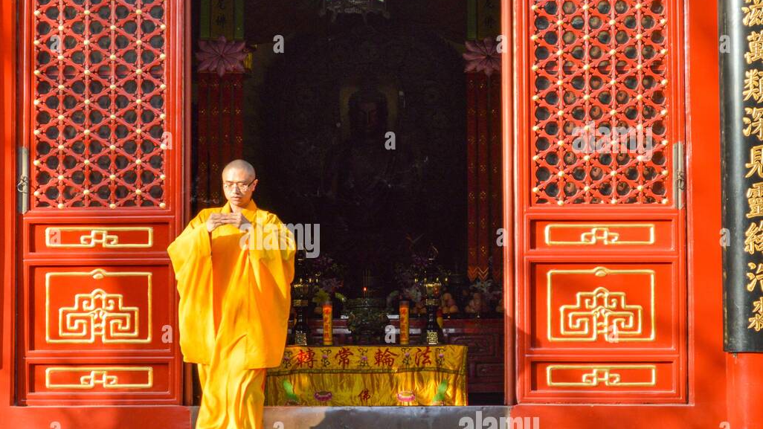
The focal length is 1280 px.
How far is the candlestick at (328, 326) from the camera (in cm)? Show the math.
Endpoints: (328, 301), (327, 345)
Physical span ≈ 34.8 cm
Apparent span = sqrt((328 - 327)^2 + (345 - 301)^2) = 44 px
Depth = focal length * physical span / apparent span = 1280 * 34.8 / 44 = 1012.4 cm
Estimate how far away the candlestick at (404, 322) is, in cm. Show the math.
Endpoints: (404, 299), (404, 345)
Physical span ≈ 36.4 cm
Apparent span = 345 - 299 = 46 px
Depth = focal length * physical span / apparent span = 1280 * 36.4 / 46 = 1012.9 cm
